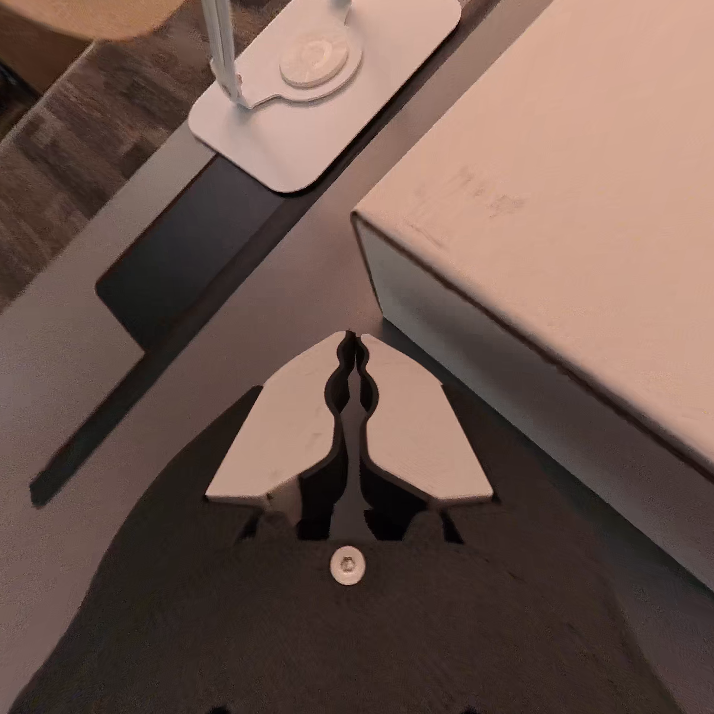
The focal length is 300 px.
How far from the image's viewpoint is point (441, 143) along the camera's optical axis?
0.105 m

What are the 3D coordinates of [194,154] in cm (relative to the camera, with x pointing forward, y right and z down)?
(27.8, -15.1, -18.8)

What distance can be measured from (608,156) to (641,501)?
5.01 inches

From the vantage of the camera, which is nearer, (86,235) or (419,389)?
(419,389)

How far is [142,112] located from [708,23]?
2.065 metres

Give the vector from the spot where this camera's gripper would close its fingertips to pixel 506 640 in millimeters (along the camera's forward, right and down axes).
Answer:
(-102, 21, 49)

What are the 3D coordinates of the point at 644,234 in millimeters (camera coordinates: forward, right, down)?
(84, 80, -34)

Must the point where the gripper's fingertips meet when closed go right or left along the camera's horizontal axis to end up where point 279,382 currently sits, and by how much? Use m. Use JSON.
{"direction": "left", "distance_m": 0.024}

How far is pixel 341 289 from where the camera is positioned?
0.218m

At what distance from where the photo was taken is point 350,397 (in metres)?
0.198

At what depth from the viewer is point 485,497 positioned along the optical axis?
0.210ft

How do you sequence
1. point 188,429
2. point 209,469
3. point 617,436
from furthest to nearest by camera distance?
point 188,429 > point 617,436 > point 209,469

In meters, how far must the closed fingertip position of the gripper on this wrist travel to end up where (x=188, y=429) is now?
0.154

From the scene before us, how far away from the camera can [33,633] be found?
206mm

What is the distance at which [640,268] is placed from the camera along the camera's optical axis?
0.082 meters

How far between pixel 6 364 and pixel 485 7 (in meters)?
0.514

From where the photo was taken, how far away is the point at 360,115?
0.804 feet

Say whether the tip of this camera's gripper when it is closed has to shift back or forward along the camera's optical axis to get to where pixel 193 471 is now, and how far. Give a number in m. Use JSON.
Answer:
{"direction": "back", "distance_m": 0.074}

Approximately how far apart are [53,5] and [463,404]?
0.201 m

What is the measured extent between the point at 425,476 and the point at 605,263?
0.078m

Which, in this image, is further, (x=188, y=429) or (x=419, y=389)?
(x=188, y=429)

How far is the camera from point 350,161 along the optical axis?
24.3 centimetres

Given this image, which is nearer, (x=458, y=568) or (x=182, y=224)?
(x=458, y=568)

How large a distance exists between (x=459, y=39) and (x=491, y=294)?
0.295m

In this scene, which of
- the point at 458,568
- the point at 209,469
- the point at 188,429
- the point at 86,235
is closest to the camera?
the point at 458,568

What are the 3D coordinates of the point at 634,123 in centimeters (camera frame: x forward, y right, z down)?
(9.1, 8.5, -7.1)

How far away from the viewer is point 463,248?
9.4 centimetres
